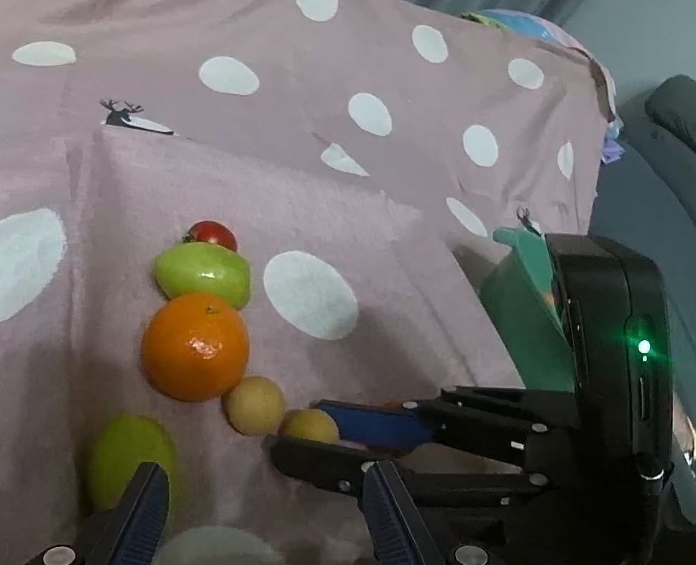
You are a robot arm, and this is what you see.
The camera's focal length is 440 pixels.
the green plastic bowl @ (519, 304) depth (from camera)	311 mm
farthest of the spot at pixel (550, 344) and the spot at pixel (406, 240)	the spot at pixel (406, 240)
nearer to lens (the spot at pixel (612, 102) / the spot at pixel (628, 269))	the spot at pixel (628, 269)
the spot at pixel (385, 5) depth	586 mm
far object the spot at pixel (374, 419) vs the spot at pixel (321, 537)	the spot at pixel (374, 419)
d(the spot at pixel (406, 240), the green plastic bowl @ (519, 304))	108 mm
